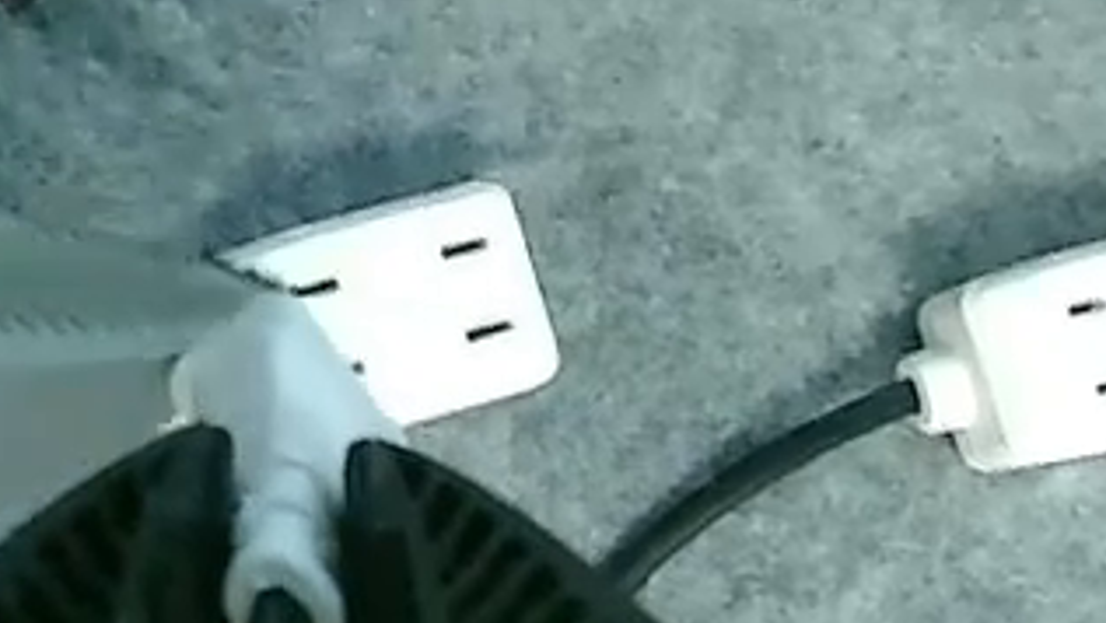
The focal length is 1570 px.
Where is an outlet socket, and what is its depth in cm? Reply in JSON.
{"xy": [383, 299], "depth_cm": 21.9}
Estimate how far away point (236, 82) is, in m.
0.240
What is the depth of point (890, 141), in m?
0.254
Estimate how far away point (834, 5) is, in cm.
25.9
